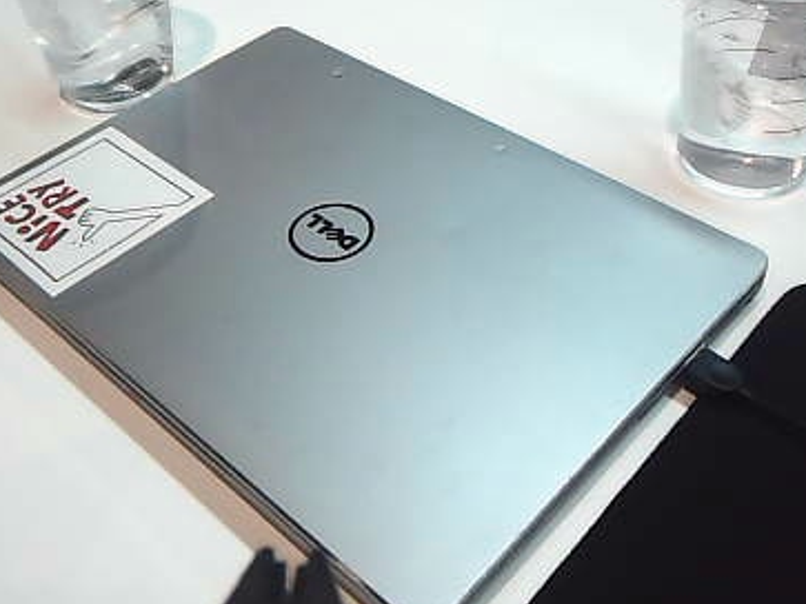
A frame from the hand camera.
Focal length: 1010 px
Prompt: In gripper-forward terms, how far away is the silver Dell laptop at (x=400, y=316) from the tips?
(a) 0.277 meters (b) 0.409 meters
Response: a

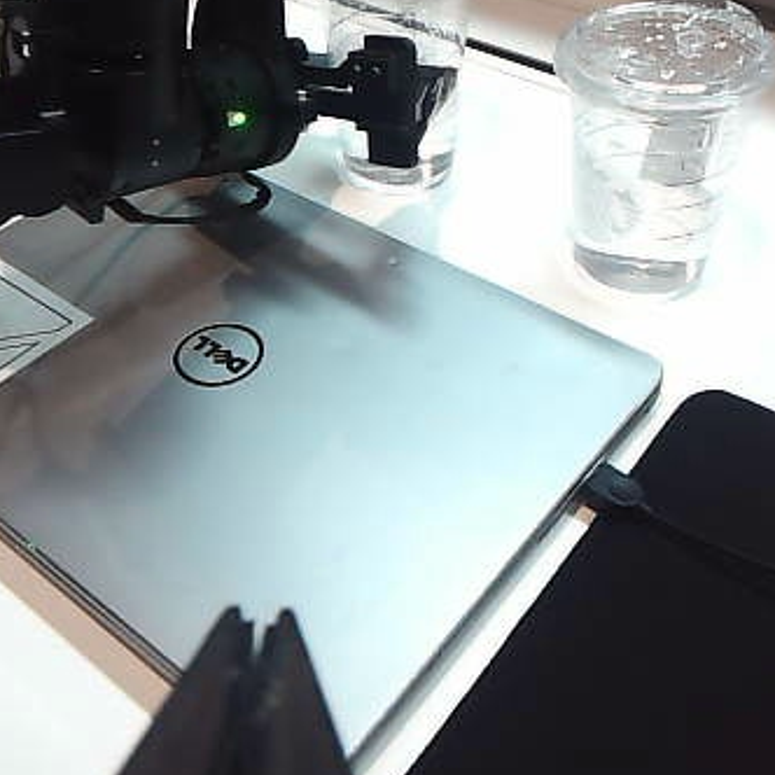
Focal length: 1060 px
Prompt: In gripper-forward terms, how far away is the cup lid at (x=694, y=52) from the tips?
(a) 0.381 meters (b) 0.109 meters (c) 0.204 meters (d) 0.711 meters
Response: a

